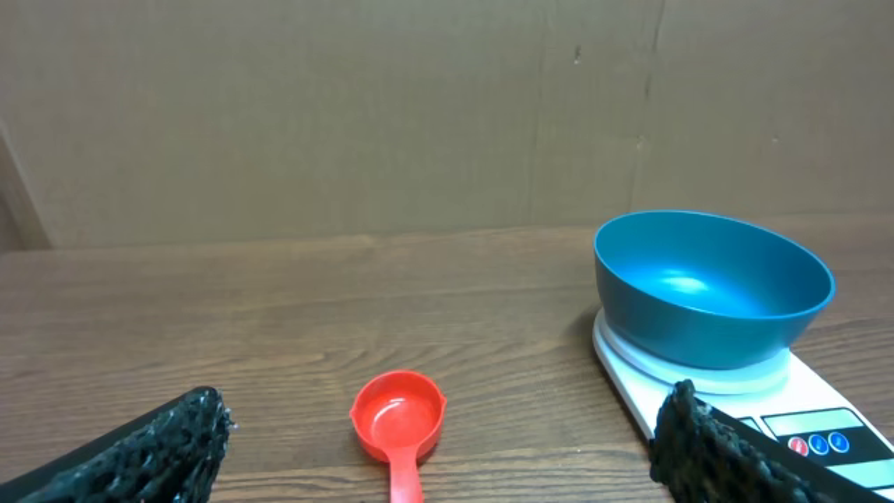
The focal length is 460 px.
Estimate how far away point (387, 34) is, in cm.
52.6
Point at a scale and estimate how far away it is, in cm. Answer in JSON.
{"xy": [771, 393], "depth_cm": 32.9}
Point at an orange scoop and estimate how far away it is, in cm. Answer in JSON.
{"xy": [398, 404], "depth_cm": 34.0}
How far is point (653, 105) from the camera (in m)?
0.587
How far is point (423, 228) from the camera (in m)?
0.639
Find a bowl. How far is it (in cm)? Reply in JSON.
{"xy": [715, 288], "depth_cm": 41.2}
